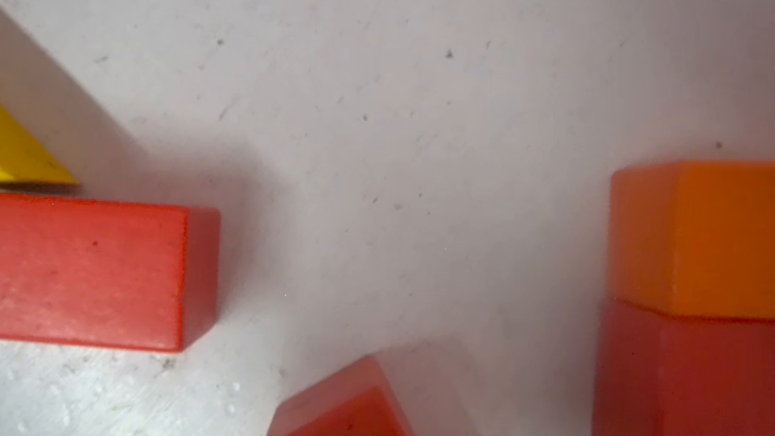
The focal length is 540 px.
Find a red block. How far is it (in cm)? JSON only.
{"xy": [25, 269], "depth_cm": 11.3}
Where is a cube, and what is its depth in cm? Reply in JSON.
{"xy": [695, 379], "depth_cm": 11.0}
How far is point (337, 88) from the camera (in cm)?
13.7
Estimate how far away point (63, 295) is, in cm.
11.3
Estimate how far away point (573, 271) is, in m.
0.14
